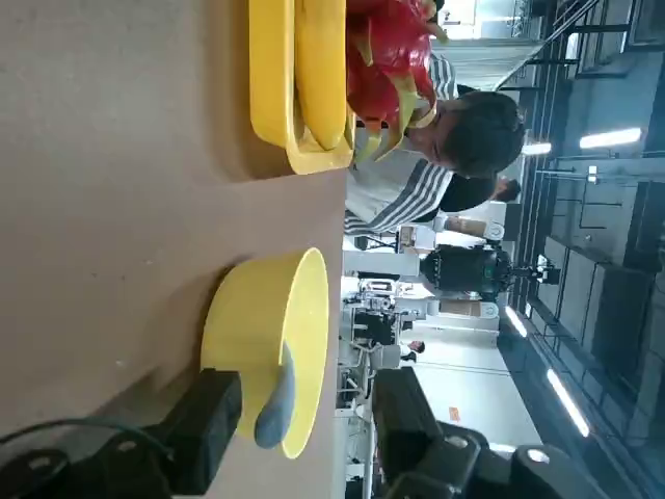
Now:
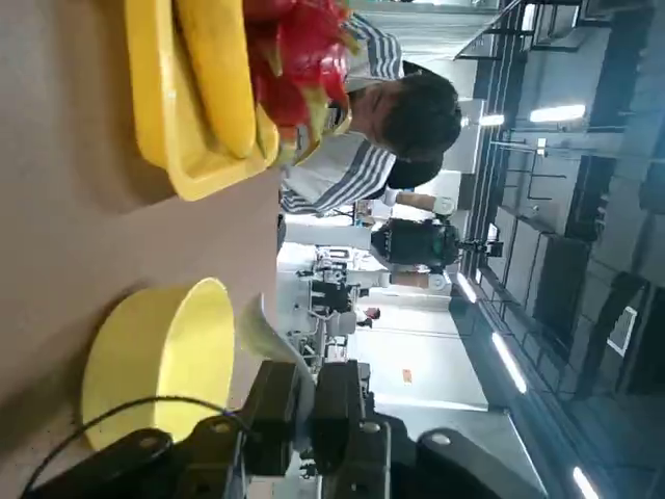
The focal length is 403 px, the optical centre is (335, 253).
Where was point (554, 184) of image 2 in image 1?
[608, 212]
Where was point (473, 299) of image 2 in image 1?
[523, 334]
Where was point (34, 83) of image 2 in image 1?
[188, 40]
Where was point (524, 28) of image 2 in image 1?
[568, 57]
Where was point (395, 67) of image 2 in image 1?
[449, 88]
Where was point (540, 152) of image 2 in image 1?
[592, 179]
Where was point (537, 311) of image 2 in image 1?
[596, 347]
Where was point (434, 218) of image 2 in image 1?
[485, 244]
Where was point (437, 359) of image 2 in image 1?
[487, 397]
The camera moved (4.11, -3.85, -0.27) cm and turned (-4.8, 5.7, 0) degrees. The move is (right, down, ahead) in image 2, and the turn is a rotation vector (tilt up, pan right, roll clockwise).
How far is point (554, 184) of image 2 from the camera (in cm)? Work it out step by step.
In image 1: (608, 212)
Lens distortion: small
With the camera's turn undone = (608, 212) rotated by (4.8, -5.7, 0) degrees = (556, 181)
Shift in y = 181 − 184 = -3 px, too small to triangulate
Estimated depth ≈ 548.8 cm
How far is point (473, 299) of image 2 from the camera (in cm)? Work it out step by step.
In image 1: (523, 334)
Lens distortion: small
With the camera's turn undone = (523, 334) rotated by (4.8, -5.7, 0) degrees = (474, 297)
Shift in y = 297 − 299 = -2 px, too small to triangulate
Estimated depth ≈ 682.0 cm
